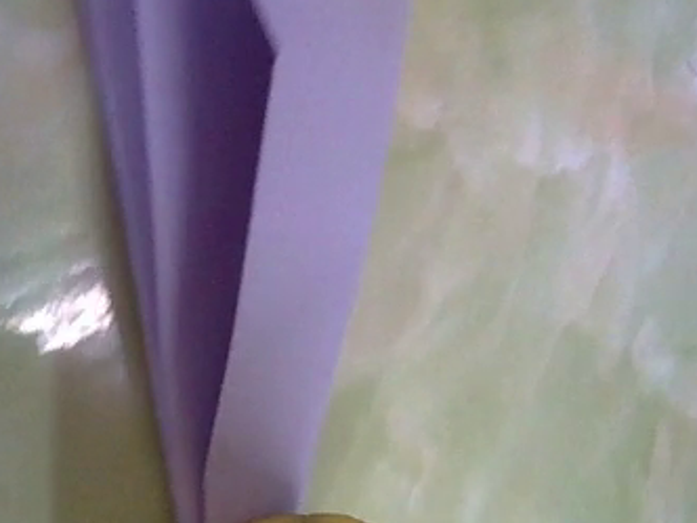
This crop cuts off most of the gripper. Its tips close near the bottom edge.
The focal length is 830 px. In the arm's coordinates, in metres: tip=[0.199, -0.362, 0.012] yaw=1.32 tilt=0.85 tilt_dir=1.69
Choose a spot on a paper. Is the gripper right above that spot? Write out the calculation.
Paper: pixel (297, 61)
Going straight down, the gripper lands at: (304, 506)
Gap right in the picture ≈ -0.002 m
Gap up in the picture ≈ 0.050 m
Picture right, in the arm's axes = (cos(yaw), sin(yaw)) = (cos(1.32), sin(1.32)) = (0.248, 0.969)
Picture up, in the arm's axes = (-sin(yaw), cos(yaw)) = (-0.969, 0.248)
Move = gap right · picture right + gap up · picture up = -0.002 · (0.248, 0.969) + 0.050 · (-0.969, 0.248) = (-0.049, 0.010) m
Goal = tip + move = (0.199, -0.362) + (-0.049, 0.010) = (0.150, -0.352) m
Length of the move = √((-0.049)² + 0.010²) = 0.050 m
Lined up (within 0.02 m)? 0.050 ≥ 0.02, so no
